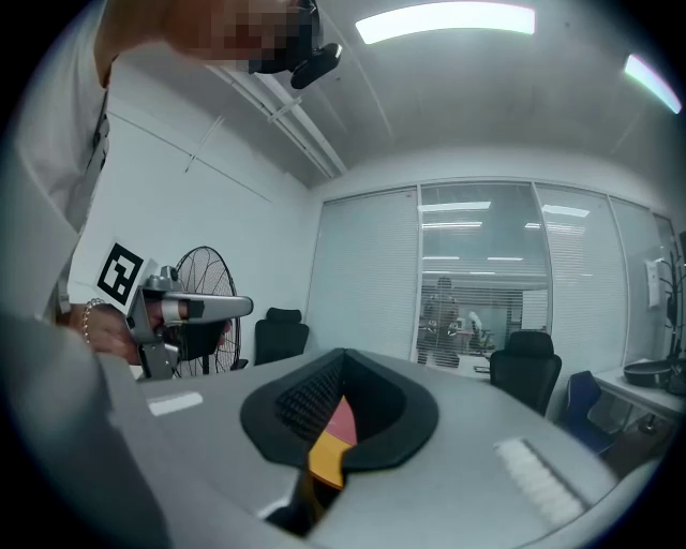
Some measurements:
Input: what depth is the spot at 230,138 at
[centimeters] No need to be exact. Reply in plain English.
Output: Measured from the camera, the spot at 230,138 is 114 centimeters away.
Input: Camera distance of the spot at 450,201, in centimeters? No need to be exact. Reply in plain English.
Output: Along the camera's viewing axis, the spot at 450,201 is 120 centimeters out.
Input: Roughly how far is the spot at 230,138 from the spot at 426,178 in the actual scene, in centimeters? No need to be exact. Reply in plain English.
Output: The spot at 426,178 lies at a distance from the spot at 230,138 of about 197 centimeters.
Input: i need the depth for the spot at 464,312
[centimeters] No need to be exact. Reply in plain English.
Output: Relative to the camera, the spot at 464,312 sits at a depth of 103 centimeters.
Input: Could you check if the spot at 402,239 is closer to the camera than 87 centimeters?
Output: No
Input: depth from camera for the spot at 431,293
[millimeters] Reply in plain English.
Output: The spot at 431,293 sits 1170 millimeters from the camera.
